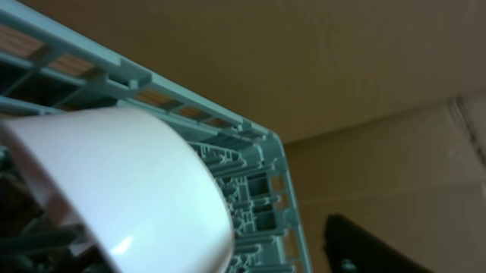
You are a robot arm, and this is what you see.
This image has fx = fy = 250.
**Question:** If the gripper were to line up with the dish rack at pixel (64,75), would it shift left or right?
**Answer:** left

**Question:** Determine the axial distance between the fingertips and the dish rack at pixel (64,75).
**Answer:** around 4.3 inches

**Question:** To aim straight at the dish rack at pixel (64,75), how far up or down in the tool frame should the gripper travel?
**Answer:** up by 1.4 inches

